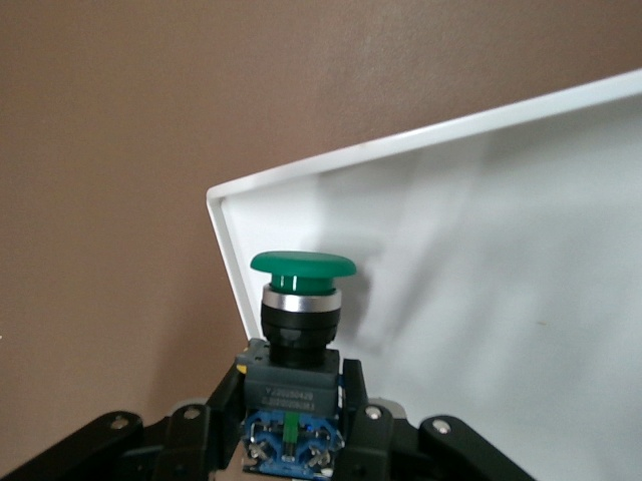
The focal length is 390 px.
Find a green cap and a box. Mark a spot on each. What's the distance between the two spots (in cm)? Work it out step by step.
Green cap: at (299, 273), depth ~ 13.5 cm
Box: at (489, 225), depth ~ 21.6 cm
Gap across the image ~ 10.3 cm
Depth gap = 21.6 - 13.5 = 8.1 cm
Distance = sqrt(gap across the image**2 + depth gap**2) = sqrt(10.3**2 + 8.1**2) = 13.1 cm
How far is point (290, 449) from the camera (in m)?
0.13
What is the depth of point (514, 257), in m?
0.22
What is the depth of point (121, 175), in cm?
28.3
